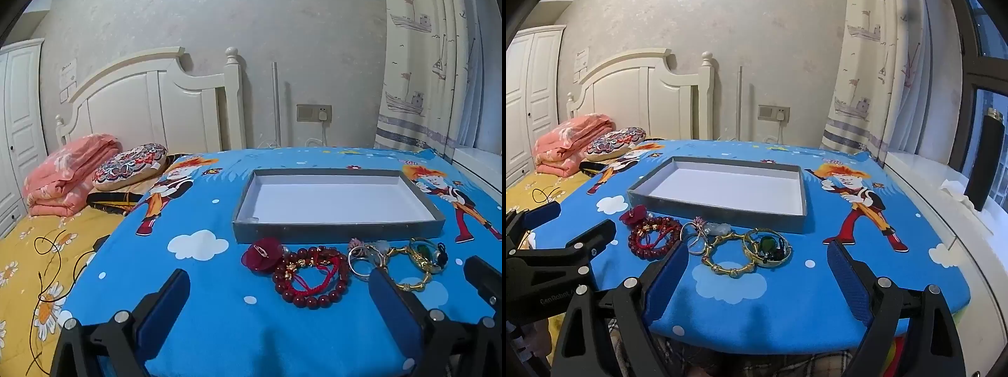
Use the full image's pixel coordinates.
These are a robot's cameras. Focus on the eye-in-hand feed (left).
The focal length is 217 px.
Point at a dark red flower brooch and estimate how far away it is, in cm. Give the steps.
Pixel: (261, 257)
Edge pixels: (251, 271), (276, 239)
Size in pixels = √((276 - 251)² + (271 - 239)²) = 41 px
Real size ≈ 4.5 cm
Distance = focal length · real size / size in pixels = 217 · 4.5 / 41 = 23.8 cm
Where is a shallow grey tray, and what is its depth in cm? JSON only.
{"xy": [336, 232], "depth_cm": 25.2}
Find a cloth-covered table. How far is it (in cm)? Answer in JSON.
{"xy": [280, 347], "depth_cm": 15.5}
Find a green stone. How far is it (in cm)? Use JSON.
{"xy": [425, 256], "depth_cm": 21.8}
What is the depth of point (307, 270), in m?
0.23
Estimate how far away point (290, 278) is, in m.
0.21
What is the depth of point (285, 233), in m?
0.26
